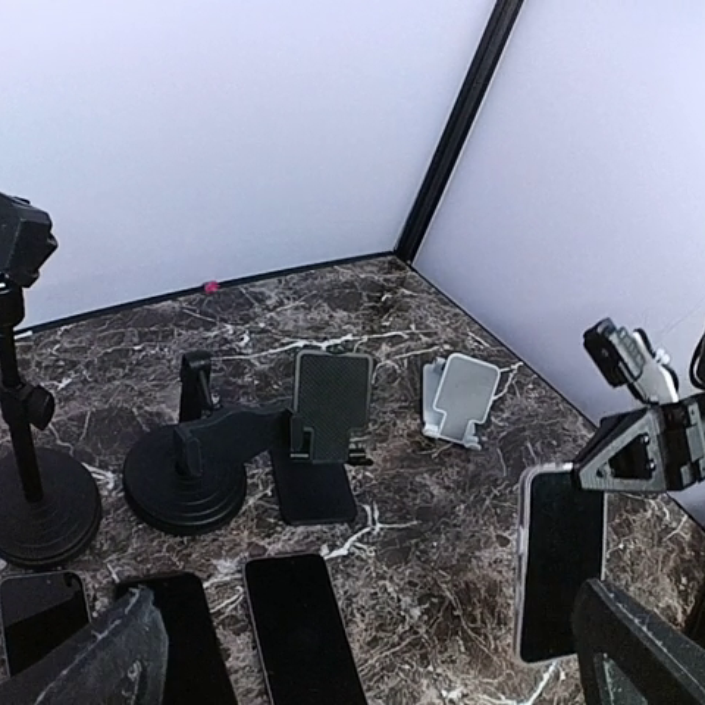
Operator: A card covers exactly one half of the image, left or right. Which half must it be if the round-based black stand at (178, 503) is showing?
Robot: right
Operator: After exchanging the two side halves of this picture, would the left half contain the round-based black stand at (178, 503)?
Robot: no
